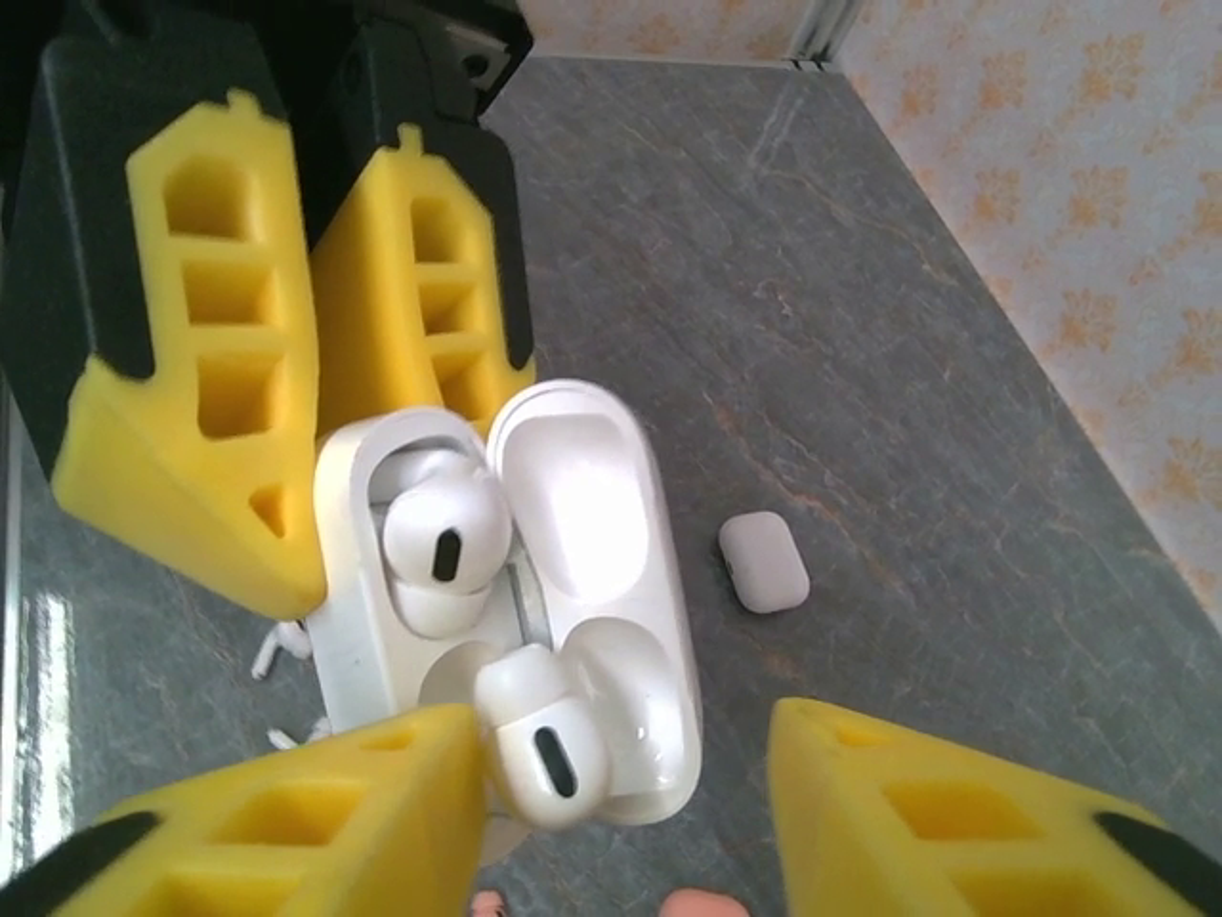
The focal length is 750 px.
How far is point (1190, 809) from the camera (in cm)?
44.6
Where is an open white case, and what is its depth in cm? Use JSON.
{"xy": [365, 575], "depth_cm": 8.9}
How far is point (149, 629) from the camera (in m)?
0.347
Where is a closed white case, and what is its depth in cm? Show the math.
Pixel: (764, 558)
Edge pixels: (749, 515), (780, 609)
Apparent size = √((780 − 749)² + (609 − 515)²) = 99 px
Real size ≈ 5.7 cm
Distance from the camera = focal length × real size / apparent size = 750 × 5.7 / 99 = 43.2 cm
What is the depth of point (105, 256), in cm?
8.0
